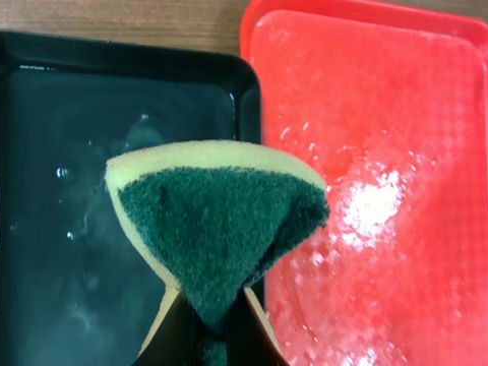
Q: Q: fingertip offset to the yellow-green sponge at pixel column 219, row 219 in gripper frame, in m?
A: Right: 0.002 metres, up: 0.030 metres, back: 0.004 metres
